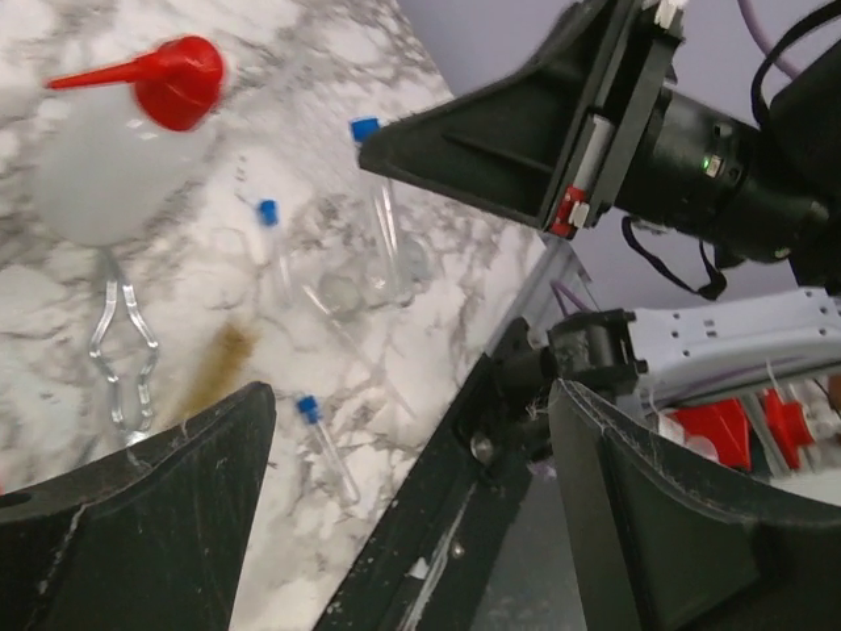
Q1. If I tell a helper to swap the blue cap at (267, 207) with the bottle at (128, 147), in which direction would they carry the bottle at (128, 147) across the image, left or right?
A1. right

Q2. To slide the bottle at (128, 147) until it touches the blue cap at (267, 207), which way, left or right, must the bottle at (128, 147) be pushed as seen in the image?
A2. right

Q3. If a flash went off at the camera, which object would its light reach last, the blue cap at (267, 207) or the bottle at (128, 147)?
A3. the blue cap

